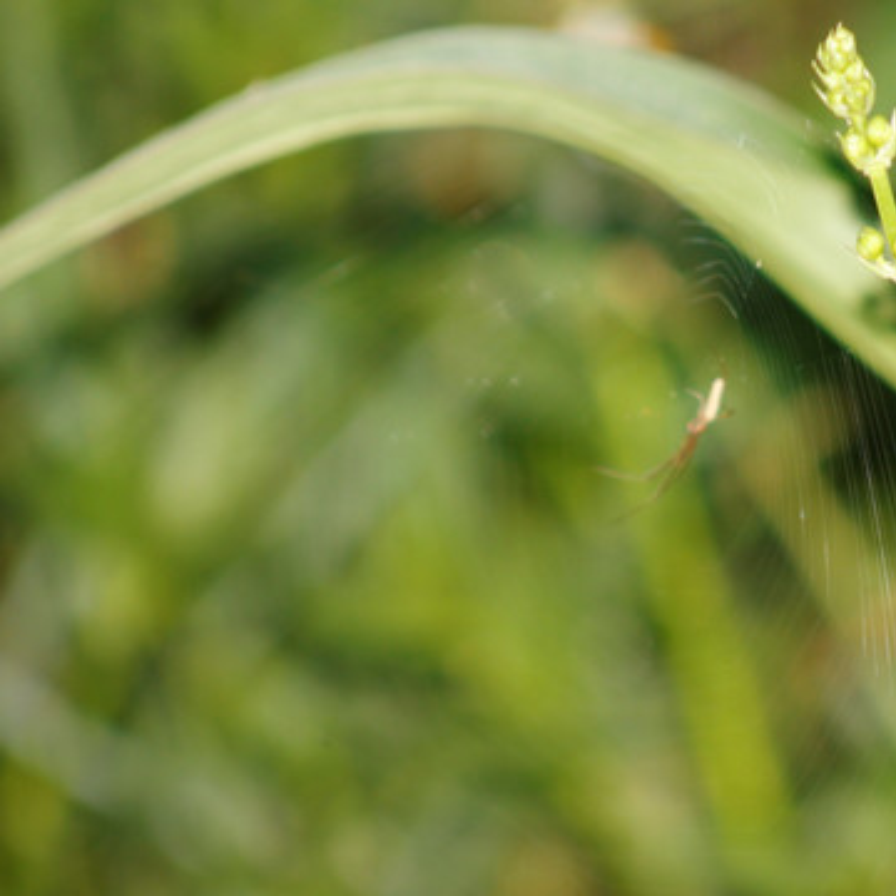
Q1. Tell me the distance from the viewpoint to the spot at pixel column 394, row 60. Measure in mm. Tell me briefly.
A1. Depth: 268 millimetres.

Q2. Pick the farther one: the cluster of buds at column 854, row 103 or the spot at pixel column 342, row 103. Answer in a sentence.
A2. The spot at pixel column 342, row 103 is deeper.

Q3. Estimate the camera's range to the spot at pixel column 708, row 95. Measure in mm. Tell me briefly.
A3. Estimated at 276 millimetres.

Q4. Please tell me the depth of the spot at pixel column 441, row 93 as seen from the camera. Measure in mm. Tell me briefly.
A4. 270 millimetres or so.

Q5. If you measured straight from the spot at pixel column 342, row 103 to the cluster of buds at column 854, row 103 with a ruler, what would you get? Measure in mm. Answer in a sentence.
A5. My estimate is 92 millimetres.

